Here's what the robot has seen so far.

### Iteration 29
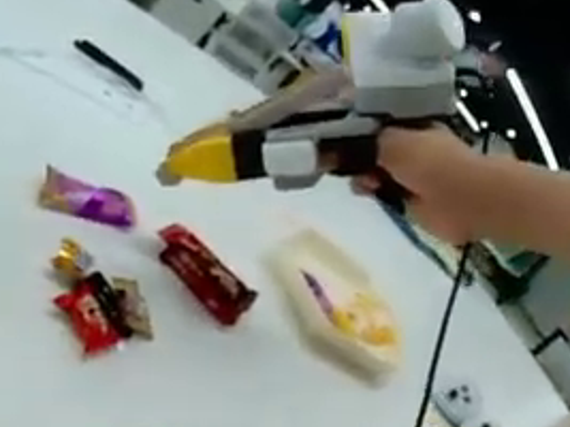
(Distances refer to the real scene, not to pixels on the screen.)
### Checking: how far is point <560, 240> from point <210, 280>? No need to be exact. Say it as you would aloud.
Two hundred sixty-seven millimetres

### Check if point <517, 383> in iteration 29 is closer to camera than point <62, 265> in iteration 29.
Nope

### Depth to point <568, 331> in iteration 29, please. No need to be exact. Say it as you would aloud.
Four thousand five hundred millimetres


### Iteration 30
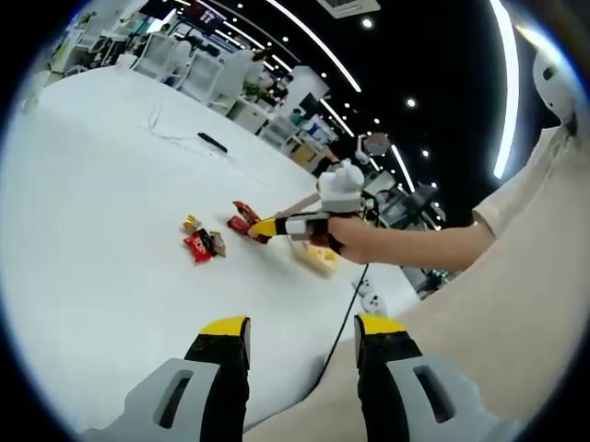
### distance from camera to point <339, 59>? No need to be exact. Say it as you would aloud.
Two thousand eight hundred eleven millimetres

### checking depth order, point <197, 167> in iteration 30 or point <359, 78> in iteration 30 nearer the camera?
Point <197, 167> in iteration 30

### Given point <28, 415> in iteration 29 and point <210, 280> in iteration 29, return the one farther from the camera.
Point <210, 280> in iteration 29

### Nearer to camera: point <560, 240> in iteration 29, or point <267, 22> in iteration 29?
Point <560, 240> in iteration 29

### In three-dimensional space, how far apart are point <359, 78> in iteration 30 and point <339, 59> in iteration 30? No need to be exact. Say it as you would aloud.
Nine hundred seventy-nine millimetres

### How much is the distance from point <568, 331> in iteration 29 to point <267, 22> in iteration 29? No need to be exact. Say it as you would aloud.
Four thousand six hundred ninety-seven millimetres

